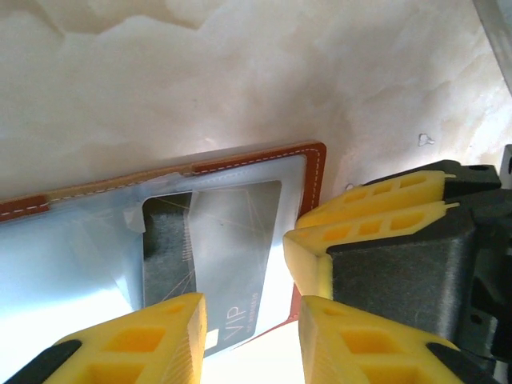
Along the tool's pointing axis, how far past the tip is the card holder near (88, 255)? The card holder near (88, 255) is 1.1 centimetres ahead.
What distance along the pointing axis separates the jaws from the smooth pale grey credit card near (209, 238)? Around 2.9 centimetres forward.
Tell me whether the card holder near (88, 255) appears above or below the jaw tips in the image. The card holder near (88, 255) appears above the jaw tips in the image.
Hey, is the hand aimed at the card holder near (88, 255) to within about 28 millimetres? nope
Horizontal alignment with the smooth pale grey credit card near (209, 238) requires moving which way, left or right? Left.
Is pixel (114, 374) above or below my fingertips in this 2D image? In the 2D image, pixel (114, 374) is below the fingertips.
